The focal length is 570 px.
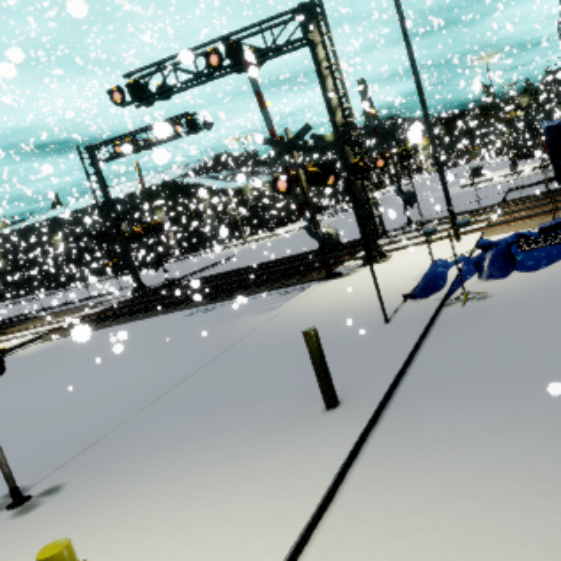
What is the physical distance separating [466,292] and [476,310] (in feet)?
3.17

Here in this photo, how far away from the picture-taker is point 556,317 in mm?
8793

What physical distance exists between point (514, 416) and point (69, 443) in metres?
8.43

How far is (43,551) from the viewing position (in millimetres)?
4157

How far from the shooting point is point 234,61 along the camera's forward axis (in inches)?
760

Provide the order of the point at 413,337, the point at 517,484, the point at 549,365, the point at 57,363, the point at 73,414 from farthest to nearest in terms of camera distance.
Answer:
the point at 57,363 → the point at 73,414 → the point at 413,337 → the point at 549,365 → the point at 517,484

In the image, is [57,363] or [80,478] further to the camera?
[57,363]

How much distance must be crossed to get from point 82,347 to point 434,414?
18.2 m

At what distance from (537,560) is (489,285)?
29.1 feet

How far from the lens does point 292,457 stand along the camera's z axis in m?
6.91

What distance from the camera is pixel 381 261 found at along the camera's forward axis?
19.1 m

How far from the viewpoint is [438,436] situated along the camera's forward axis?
6401 mm

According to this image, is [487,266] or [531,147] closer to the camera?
[487,266]

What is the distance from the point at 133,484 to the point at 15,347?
21.9 m

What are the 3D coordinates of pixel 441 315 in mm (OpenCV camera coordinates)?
(3323, 730, 11122)

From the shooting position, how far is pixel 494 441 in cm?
583

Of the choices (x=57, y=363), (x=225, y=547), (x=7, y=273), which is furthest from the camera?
(x=7, y=273)

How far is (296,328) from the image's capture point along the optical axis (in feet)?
44.4

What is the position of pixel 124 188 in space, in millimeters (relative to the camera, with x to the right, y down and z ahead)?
(-17575, -11025, 72301)

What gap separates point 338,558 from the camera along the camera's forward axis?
499 centimetres

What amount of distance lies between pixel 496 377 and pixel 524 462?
2.23 meters

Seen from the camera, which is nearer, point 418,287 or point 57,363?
point 418,287

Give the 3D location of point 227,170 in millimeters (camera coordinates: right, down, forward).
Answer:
(-5758, -13461, 71687)
